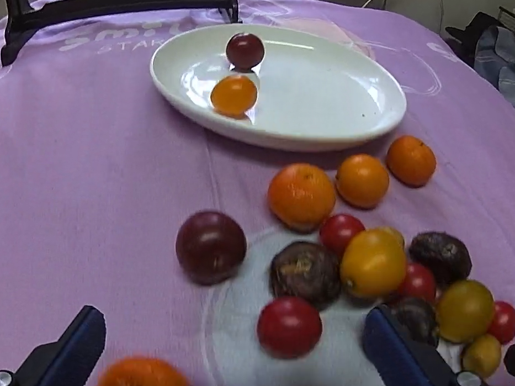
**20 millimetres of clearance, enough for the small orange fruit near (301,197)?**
No.

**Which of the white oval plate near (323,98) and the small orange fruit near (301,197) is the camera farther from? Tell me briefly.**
The white oval plate, by depth.

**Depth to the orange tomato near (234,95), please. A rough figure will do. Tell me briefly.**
The orange tomato near (234,95) sits about 269 millimetres away.

